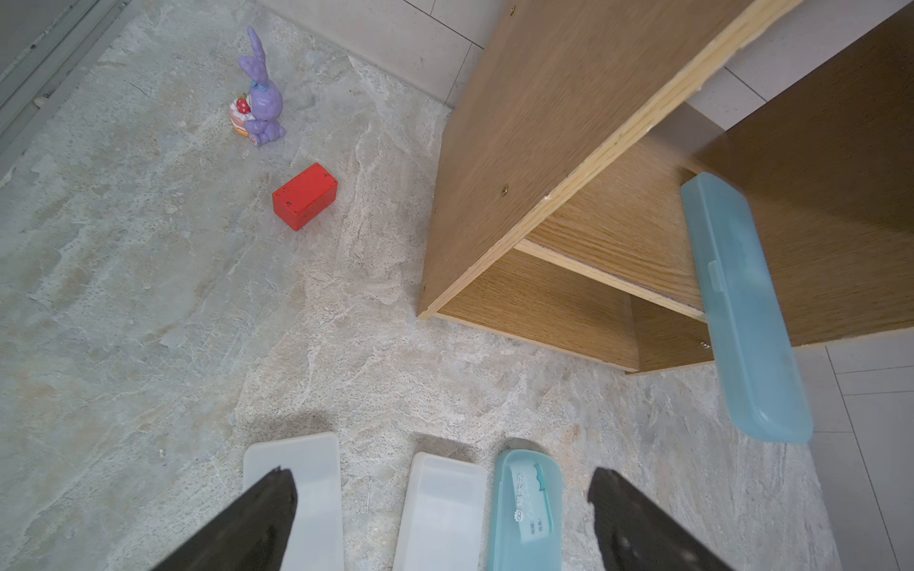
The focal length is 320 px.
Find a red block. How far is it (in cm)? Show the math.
Location: (306, 195)
Edge pixels: (279, 216), (331, 175)
Size in the image = √((331 - 279)² + (216 - 175)²) = 66 px
True size ≈ 6.2 cm
Depth = focal length · true size / size in the image = 320 · 6.2 / 66 = 30.1 cm
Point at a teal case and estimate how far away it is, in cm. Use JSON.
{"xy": [525, 532], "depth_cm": 29.9}
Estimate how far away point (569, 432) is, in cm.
37.2
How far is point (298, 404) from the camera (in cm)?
27.1
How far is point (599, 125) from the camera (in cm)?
13.3
